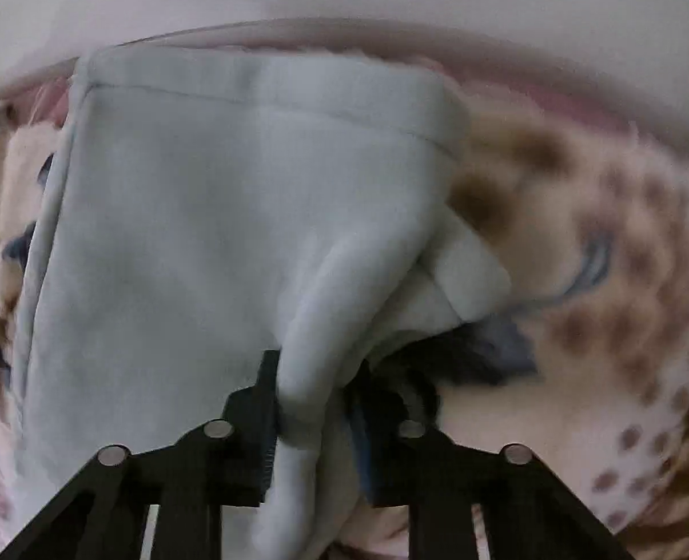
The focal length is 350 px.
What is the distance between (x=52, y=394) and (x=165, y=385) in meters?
0.078

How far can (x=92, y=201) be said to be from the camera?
0.384 feet

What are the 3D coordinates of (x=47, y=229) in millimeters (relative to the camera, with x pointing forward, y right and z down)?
(121, -142, -24)

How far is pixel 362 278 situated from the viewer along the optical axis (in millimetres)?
89

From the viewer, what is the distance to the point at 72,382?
118 mm

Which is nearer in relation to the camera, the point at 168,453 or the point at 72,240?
the point at 168,453

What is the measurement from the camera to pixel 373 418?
8.2 cm

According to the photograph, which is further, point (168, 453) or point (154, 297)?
point (154, 297)

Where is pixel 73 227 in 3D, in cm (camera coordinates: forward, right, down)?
(11.7, -11.8, -2.2)

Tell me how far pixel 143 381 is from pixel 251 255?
0.066 meters

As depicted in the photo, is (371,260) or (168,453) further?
(371,260)

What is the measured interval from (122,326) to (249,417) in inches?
2.93

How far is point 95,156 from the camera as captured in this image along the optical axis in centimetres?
11.7

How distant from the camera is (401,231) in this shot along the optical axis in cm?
9.0

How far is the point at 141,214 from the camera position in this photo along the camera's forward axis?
11.4cm

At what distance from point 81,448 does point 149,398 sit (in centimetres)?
6.0

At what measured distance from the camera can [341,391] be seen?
3.82 inches

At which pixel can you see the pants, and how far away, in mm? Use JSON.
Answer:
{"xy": [223, 237], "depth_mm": 112}
